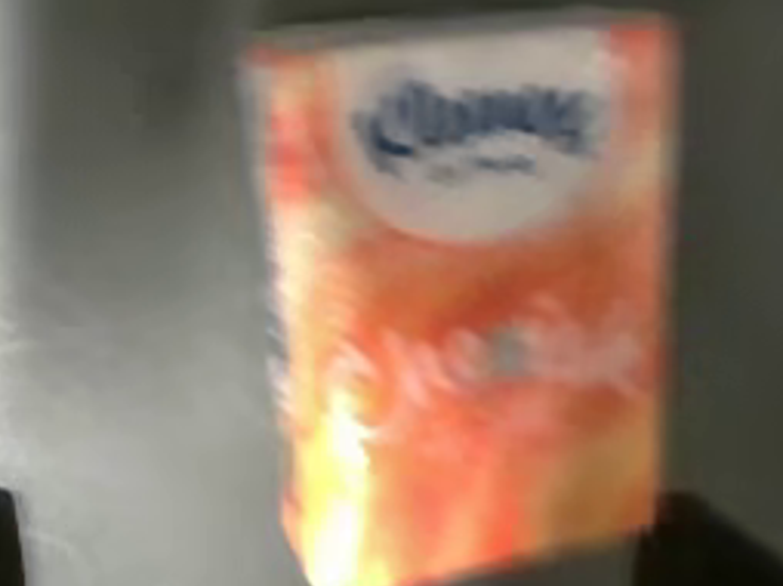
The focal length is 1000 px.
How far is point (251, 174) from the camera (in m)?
0.143
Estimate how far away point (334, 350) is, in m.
0.122
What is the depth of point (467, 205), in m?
0.121
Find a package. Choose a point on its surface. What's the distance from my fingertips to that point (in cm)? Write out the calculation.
Where the fingertips would meet: at (312, 545), depth ≈ 9.5 cm
Package: at (460, 143), depth ≈ 11.9 cm
Ahead = object depth - fingertip depth = 11.9 - 9.5 = 2.4 cm
Right of the fingertips ≈ 1.7 cm
Down from the fingertips ≈ -3.9 cm
Straight-line distance = √(ahead² + right² + down²) = √(2.4² + 1.7² + (-3.9)²) = 4.9 cm
